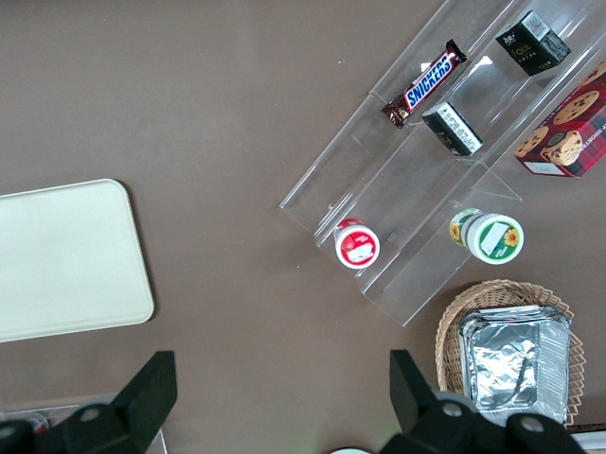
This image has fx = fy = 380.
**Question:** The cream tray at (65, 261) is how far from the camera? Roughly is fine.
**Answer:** Around 64 cm.

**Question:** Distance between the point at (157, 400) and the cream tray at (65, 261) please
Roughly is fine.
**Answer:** Around 63 cm.

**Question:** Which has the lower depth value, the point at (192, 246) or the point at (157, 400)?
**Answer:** The point at (157, 400).

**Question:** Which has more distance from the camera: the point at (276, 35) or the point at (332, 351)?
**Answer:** The point at (332, 351).

